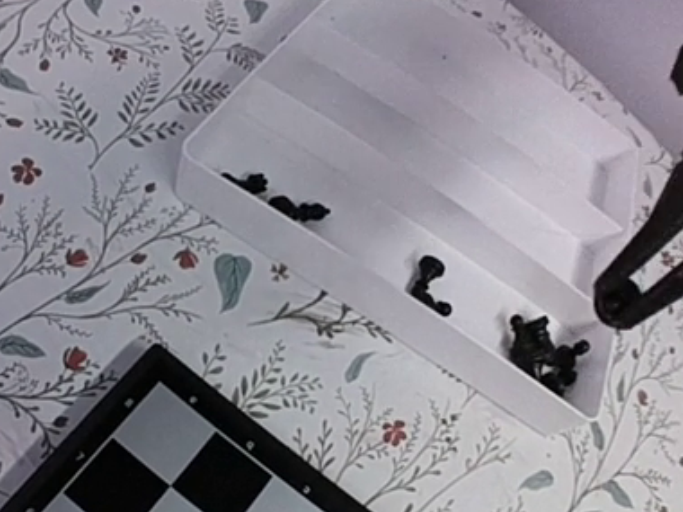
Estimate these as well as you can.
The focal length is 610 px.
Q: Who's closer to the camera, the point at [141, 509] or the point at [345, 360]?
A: the point at [141, 509]
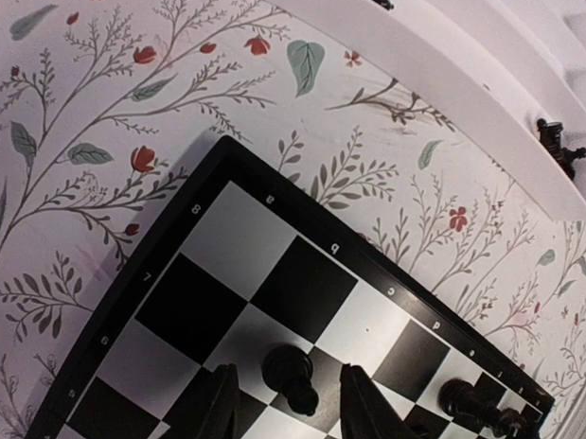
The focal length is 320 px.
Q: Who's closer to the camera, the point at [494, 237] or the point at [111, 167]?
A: the point at [111, 167]
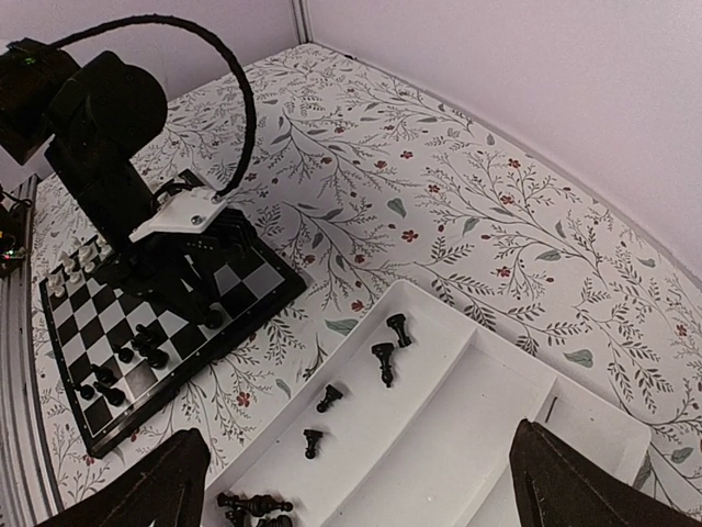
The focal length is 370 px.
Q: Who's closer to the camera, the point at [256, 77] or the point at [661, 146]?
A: the point at [661, 146]
